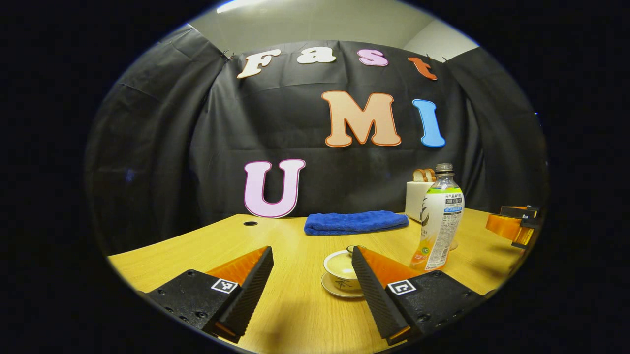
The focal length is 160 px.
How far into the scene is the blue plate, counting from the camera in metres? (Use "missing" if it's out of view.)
missing
How far does the camera sit from the cream teacup in metres? (Use "missing" if it's out of view.)
0.170 m
quick q: point <365, 179> under 2 m from the cam?
yes
What's the depth to the folded blue towel in metres? (Use "missing" if it's out of view.)
0.500 m
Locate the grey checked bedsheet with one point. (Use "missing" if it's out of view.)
missing
